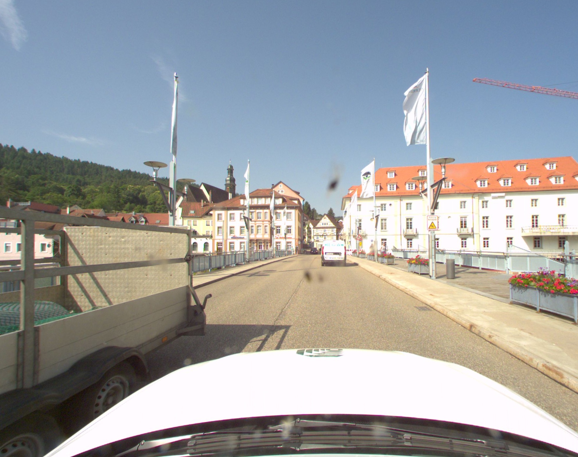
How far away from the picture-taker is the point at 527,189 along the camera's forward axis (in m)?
43.8

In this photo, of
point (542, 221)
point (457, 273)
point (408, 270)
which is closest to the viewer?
point (457, 273)

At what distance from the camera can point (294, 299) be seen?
7561mm

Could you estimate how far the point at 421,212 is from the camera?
48231mm

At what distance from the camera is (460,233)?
45.6m

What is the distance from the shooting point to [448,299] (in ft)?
21.8

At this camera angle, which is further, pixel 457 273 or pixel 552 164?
pixel 552 164

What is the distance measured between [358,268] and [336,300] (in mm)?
10418

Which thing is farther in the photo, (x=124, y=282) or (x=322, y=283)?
(x=322, y=283)

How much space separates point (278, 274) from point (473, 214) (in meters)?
45.3

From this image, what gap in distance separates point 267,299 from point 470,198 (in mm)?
50465

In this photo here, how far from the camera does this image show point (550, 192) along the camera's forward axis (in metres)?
42.9

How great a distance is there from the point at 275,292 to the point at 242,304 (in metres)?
1.71

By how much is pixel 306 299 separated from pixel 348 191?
5334 centimetres

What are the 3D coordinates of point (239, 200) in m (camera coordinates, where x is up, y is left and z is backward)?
(6.27, 11.16, -67.85)

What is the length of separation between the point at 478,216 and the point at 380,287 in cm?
4660

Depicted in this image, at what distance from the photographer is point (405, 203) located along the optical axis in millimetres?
49374

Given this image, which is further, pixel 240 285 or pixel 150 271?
pixel 240 285

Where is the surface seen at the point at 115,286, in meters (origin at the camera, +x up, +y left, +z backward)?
(-0.80, 2.38, -4.17)

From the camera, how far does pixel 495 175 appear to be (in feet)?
159

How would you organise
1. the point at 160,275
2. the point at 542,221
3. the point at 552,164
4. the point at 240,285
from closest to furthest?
the point at 160,275 → the point at 240,285 → the point at 542,221 → the point at 552,164

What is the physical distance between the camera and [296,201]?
6688 cm

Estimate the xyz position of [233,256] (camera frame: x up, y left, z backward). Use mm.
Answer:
(-1991, 3799, -20411)
